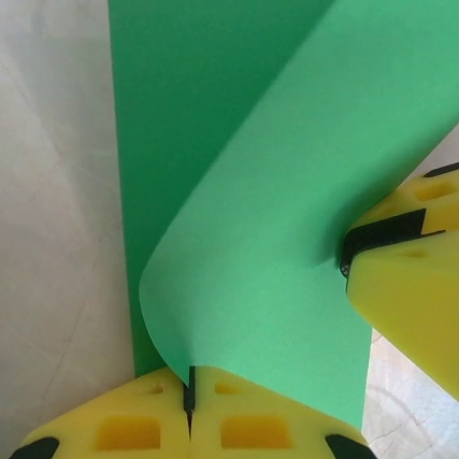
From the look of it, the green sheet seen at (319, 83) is 8.8 cm from the camera.
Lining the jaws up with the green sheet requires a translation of 2.7 cm right and 6.1 cm up.
